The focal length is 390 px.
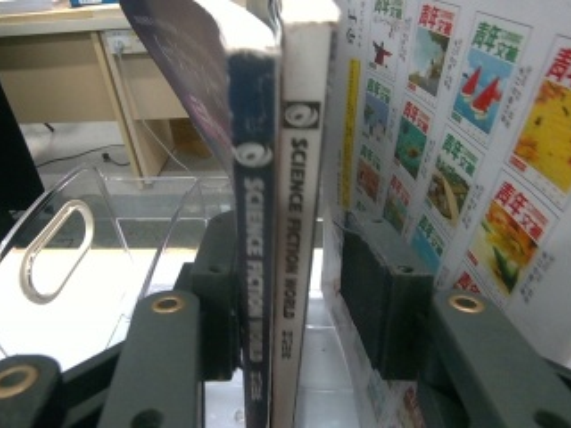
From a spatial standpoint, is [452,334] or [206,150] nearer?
[452,334]

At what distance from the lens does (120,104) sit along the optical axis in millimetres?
1494

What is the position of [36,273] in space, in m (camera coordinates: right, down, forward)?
(-0.265, 0.064, 0.395)

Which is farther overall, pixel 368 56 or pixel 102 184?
pixel 102 184

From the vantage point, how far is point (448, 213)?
0.476 feet

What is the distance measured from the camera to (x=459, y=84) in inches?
5.30

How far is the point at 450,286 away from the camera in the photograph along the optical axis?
0.146m

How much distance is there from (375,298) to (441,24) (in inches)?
4.32

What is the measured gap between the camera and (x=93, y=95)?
1481mm

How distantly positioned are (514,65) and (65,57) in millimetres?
1648

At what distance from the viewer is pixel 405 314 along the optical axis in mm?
79

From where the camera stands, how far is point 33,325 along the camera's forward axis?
33.9cm

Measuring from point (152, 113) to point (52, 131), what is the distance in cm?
115.5

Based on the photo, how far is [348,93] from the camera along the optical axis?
0.217m

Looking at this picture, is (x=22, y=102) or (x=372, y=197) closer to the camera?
(x=372, y=197)

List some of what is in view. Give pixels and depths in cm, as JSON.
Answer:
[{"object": "larger magazine", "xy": [507, 161], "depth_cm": 11.4}]

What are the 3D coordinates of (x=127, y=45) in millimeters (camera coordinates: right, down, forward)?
(-568, -607, 1356)

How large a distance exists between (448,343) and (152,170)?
5.995ft
